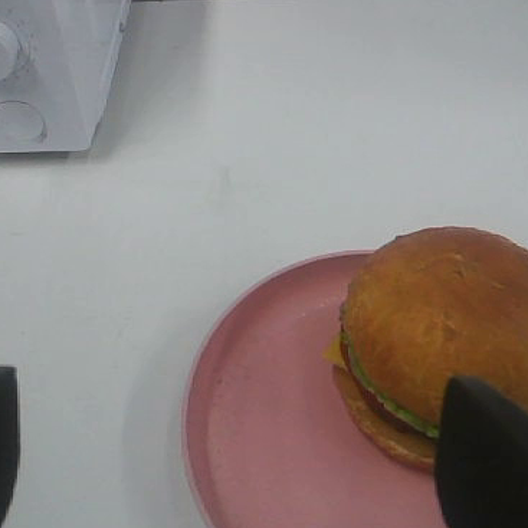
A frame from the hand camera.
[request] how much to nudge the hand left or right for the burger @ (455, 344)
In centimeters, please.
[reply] Best guess: 9.3 centimeters to the right.
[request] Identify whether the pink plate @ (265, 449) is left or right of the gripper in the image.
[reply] I'd say right.
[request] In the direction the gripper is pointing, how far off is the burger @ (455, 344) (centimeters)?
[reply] Roughly 15.6 centimeters ahead of the tips.
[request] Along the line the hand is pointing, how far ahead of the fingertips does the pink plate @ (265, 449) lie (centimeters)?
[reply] About 19.6 centimeters, forward only.
